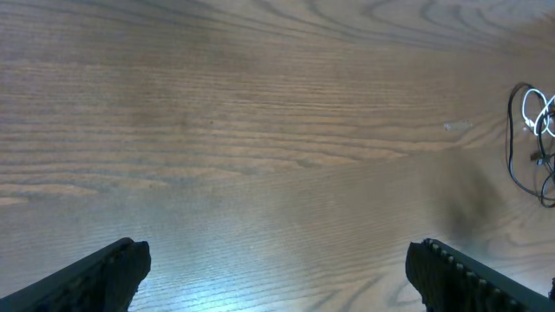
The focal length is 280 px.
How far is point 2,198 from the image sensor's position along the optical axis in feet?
0.89

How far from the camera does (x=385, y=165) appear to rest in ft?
1.50

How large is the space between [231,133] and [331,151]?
15.2cm

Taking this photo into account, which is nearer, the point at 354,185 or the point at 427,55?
the point at 354,185

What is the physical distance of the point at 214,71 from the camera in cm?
36.2

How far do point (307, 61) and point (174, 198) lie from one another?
0.871ft

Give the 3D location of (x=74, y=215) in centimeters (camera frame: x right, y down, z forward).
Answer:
(-21.6, 6.2, 29.3)

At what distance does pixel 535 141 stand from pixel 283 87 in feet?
2.04

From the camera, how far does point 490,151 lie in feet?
1.85

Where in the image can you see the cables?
(527,117)

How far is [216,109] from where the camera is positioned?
1.179ft

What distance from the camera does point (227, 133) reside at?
362mm

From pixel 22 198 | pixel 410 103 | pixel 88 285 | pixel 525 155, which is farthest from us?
pixel 525 155

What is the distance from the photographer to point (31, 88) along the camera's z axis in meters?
0.29

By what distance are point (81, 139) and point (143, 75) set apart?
9.8 centimetres

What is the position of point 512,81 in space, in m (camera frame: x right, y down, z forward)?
(0.514, -0.166, 0.614)

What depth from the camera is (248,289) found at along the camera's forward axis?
1.168 feet

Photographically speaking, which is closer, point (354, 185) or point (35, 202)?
point (35, 202)
